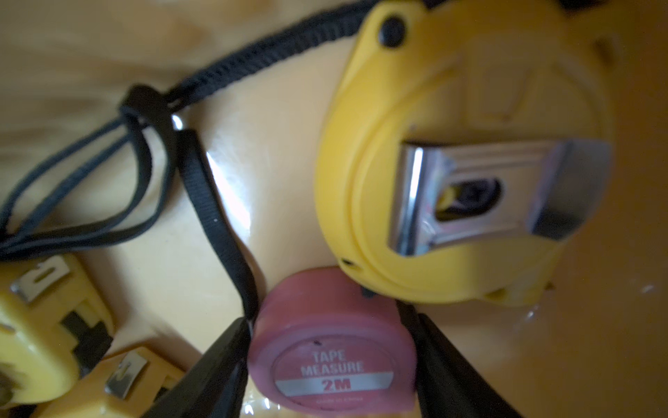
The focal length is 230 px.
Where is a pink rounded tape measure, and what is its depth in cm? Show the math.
Position in the image: (332, 360)
Endpoints: (250, 344), (411, 338)
Size in pixels = sqrt((411 - 250)**2 + (344 - 338)**2) = 161 px
Actual size ~ 5.2 cm
Distance = focal length * actual size / size in pixels = 230 * 5.2 / 161 = 7.4 cm
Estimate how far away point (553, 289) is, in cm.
8.5
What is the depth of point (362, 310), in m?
0.071
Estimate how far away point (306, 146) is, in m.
0.068
